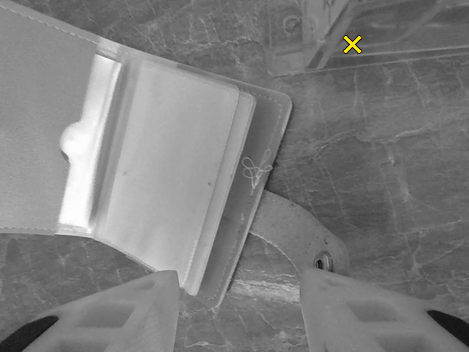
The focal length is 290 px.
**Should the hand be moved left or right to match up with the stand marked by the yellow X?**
right

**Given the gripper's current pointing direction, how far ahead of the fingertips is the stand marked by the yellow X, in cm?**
5.6

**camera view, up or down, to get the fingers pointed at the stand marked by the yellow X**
up

